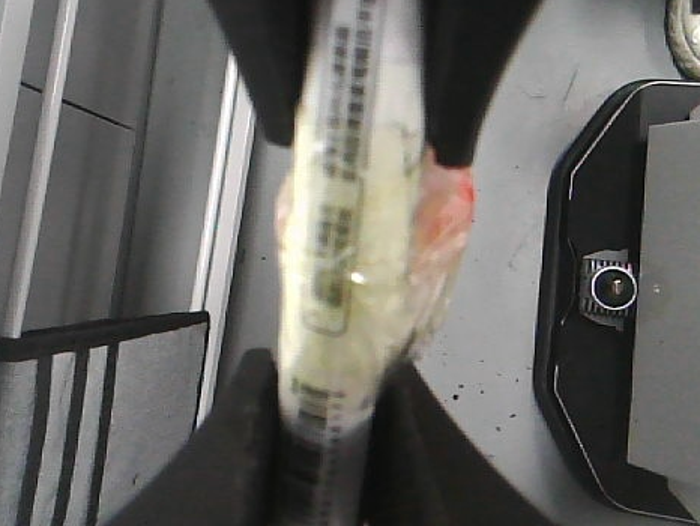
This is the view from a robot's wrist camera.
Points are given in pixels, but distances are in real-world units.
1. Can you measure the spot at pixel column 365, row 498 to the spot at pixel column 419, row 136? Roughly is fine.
About 52 millimeters.
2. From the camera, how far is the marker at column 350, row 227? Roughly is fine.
About 80 millimeters.
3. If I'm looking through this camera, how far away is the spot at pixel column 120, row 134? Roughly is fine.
About 969 millimeters.
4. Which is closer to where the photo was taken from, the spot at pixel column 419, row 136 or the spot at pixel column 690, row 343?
The spot at pixel column 419, row 136.
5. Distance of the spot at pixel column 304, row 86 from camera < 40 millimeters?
No.
